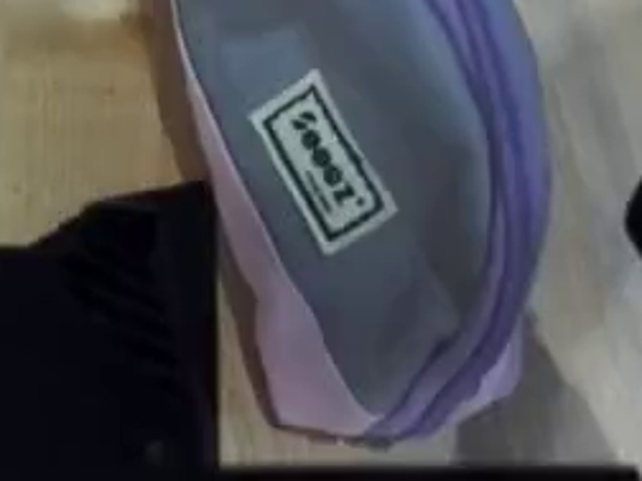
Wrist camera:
Input: How wide is the label, for grasping purposes? Use millimeters. Leave out the unit.
Output: 20
Input: Determine the length of the label. Use millimeters. Leave out the unit.
Output: 40
Input: depth of the label
Use millimeters. Leave out the unit.
Output: 215
Input: Please report the distance between the lens and the zipper seen at (452, 375). Use millimeters. Leave out the unit.
Output: 204
